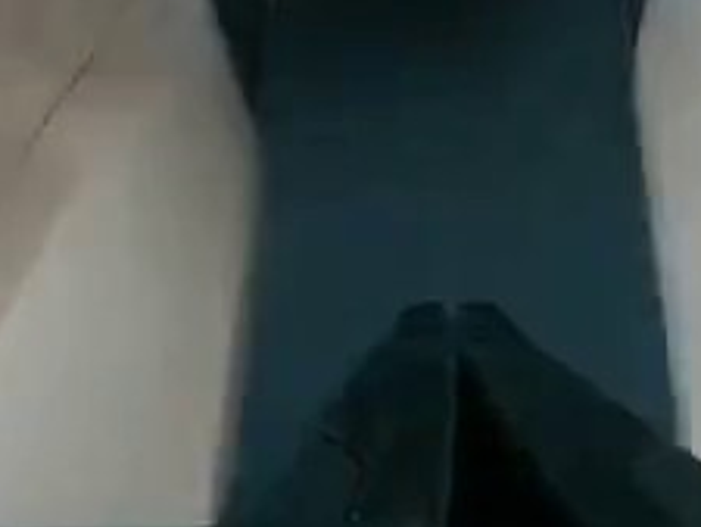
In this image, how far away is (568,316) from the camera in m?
0.122

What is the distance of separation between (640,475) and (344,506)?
20mm

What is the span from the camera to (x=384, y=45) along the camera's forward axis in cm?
14.7

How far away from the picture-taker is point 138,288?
170 mm

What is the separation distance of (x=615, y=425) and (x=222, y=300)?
0.102m

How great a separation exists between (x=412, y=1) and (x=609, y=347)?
62 mm

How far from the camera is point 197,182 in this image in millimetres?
180

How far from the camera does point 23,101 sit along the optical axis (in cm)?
18.8

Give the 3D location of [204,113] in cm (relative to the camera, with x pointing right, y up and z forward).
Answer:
(-2.8, 2.8, 18.8)

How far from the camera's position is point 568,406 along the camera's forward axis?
8.0cm

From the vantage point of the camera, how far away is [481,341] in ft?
0.310

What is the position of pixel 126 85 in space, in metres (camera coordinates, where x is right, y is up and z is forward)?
(-0.043, 0.034, 0.190)

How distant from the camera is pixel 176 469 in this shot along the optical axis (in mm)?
156

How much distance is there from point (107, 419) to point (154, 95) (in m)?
0.064

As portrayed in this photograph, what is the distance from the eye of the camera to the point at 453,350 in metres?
0.092

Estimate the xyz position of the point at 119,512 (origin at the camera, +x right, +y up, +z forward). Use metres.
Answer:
(-0.034, -0.036, 0.153)
